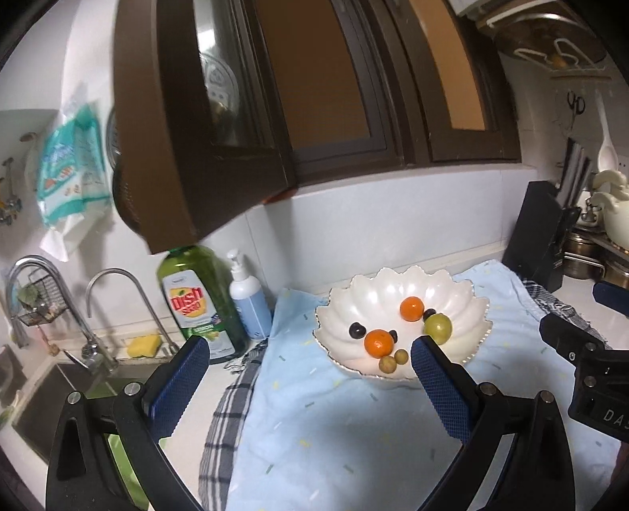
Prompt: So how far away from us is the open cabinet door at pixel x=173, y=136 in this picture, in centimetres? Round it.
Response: The depth is 14 cm.

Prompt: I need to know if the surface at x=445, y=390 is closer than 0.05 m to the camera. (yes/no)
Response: no

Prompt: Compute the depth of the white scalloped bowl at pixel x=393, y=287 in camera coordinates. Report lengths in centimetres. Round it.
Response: Its depth is about 48 cm.

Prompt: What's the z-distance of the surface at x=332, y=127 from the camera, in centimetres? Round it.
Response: Somewhere near 54 cm.

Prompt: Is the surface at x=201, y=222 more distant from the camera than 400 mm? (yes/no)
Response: no

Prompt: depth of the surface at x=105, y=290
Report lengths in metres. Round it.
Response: Around 0.47 m.

